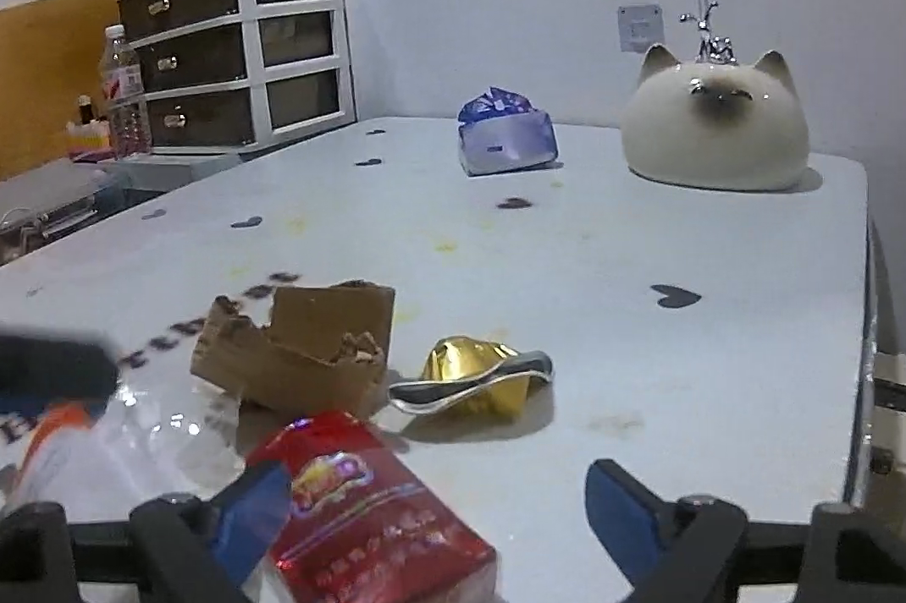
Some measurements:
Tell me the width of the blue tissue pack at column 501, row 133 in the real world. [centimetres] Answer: approximately 8.9 centimetres
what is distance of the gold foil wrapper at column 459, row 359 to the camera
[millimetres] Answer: approximately 261 millimetres
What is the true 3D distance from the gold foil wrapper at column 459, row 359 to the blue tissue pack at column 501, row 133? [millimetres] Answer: approximately 377 millimetres
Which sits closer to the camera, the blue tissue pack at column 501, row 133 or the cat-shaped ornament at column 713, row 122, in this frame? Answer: the cat-shaped ornament
